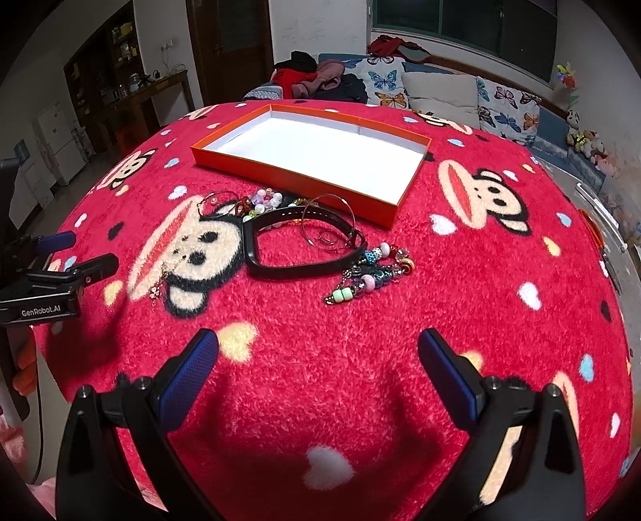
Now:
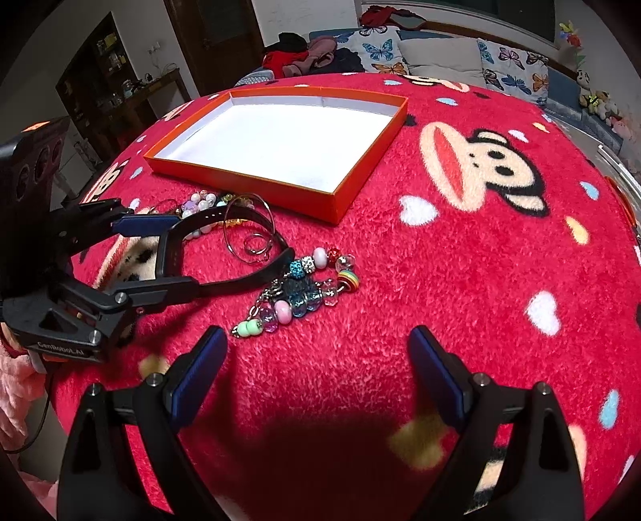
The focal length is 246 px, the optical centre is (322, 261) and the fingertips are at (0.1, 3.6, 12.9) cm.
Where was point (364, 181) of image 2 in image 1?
[404, 200]
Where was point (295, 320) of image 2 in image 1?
[374, 290]
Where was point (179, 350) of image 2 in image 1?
[268, 316]
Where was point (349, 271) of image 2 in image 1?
[408, 259]
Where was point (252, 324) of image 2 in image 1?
[347, 291]
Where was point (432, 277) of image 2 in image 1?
[458, 268]
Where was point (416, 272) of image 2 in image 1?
[447, 264]
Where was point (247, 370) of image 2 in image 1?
[342, 327]
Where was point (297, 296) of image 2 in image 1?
[376, 273]
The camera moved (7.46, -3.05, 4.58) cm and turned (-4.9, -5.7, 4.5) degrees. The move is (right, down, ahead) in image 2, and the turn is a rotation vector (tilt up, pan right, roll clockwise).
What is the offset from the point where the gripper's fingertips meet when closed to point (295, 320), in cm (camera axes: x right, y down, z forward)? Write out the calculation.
In image 1: (374, 290)
Lens distortion: small
Without the rotation = (374, 290) rotated by (4.9, 5.7, -4.5) degrees = (401, 264)
Disparity in x = 401 - 295 = 106 px
Pixels from centre = 401 - 322 = 79 px
Depth = (focal length · move right - pixels from centre · move ahead) / disparity = (246 · 7.46 - 79 · 4.58) / 106 = (1835.16 - 361.82) / 106 = 1473.34 / 106 = 13.9 cm
Right of the camera = (x - centre x) · depth / focal length = (295 - 322) · 13.9 / 246 = -1.5 cm
Down from the camera = (y - centre y) · depth / focal length = (320 - 261) · 13.9 / 246 = 3.3 cm
Offset = (right, down, depth) - fingertips = (-1.5, 3.3, 13.9) - (0.1, 3.6, 12.9) = (-1.6, -0.3, 1.0) cm
Between the fingers? maybe
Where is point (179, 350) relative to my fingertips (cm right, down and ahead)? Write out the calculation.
In image 1: (268, 316)
Lens distortion: too large to triangulate
Estimated depth ≈ 13.3 cm
Right of the camera ≈ -9.3 cm
Down from the camera ≈ 5.8 cm
Offset = (right, down, depth) - fingertips = (-9.3, 5.8, 13.3) - (0.1, 3.6, 12.9) = (-9.4, 2.2, 0.4) cm
Between the fingers? no
